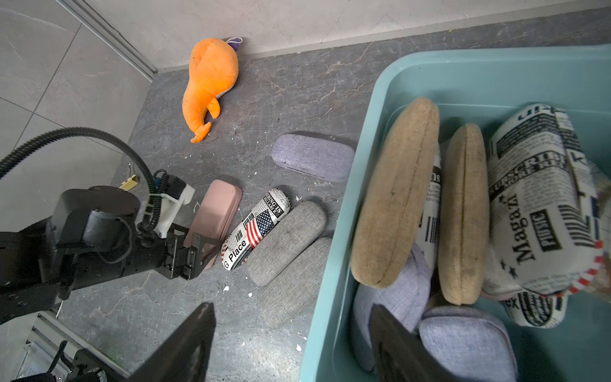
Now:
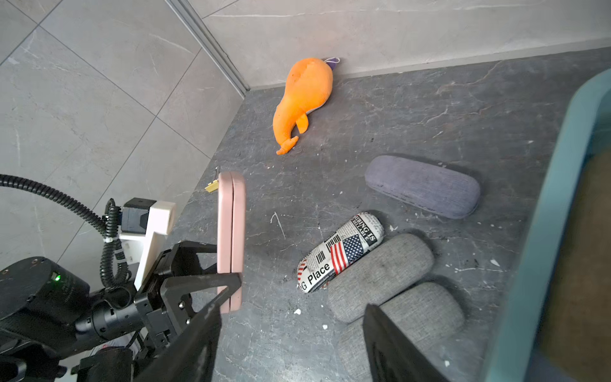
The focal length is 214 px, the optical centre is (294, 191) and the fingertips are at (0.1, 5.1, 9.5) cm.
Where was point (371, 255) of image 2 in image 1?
[279, 225]
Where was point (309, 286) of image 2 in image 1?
[230, 263]
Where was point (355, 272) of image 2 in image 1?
[267, 243]
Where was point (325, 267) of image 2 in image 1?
[242, 244]
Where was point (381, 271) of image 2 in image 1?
[286, 237]
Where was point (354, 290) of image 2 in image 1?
[266, 257]
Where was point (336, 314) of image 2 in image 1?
[255, 282]
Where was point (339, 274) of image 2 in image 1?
[255, 247]
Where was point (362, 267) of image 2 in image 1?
[273, 237]
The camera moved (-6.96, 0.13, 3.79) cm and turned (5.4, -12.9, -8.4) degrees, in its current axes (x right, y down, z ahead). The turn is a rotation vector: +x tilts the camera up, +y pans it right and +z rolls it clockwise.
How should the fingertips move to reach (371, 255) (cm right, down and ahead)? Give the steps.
Match in image 1: (279, 225)
Lens distortion: small
Corrected for the turn = (279, 225) rotated by (-5.4, 12.9, 8.4) degrees = (321, 247)
Disparity in x = 321 - 371 = -50 px
Pixels from centre = 321 - 294 = 27 px
Depth = (focal length × move right - pixels from centre × move ahead) / disparity = (214 × (-6.96) - 27 × 3.79) / (-50) = (-1489.44 - 102.33) / (-50) = -1591.77 / (-50) = 31.8 cm
Right of the camera ≈ 11.6 cm
Down from the camera ≈ 9.0 cm
Offset = (right, down, depth) - fingertips = (11.6, 9.0, 31.8) - (0.1, 5.1, 9.5) = (11.5, 3.9, 22.3) cm
Between the fingers? no
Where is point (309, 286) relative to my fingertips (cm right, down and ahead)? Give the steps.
Match in image 1: (230, 263)
Lens distortion: small
Corrected for the turn = (230, 263) rotated by (-5.4, 12.9, 8.4) degrees = (268, 276)
Disparity in x = 268 - 309 = -41 px
Pixels from centre = 268 - 294 = -26 px
Depth = (focal length × move right - pixels from centre × move ahead) / disparity = (214 × (-6.96) - (-26) × 3.79) / (-41) = (-1489.44 - (-98.54)) / (-41) = -1390.9 / (-41) = 33.9 cm
Right of the camera ≈ 2.4 cm
Down from the camera ≈ 14.1 cm
Offset = (right, down, depth) - fingertips = (2.4, 14.1, 33.9) - (0.1, 5.1, 9.5) = (2.3, 9.0, 24.4) cm
Between the fingers? no
